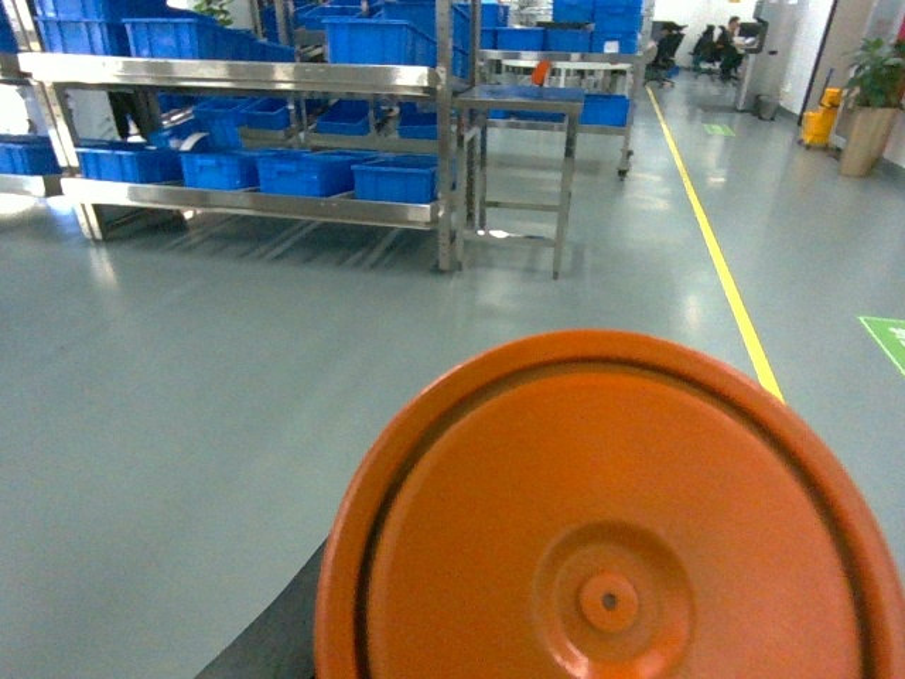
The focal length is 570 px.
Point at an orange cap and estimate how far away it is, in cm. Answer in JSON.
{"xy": [610, 524], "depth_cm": 8.4}
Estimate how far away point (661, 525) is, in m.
0.083
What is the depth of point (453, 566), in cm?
8.4
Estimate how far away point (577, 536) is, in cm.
8.5
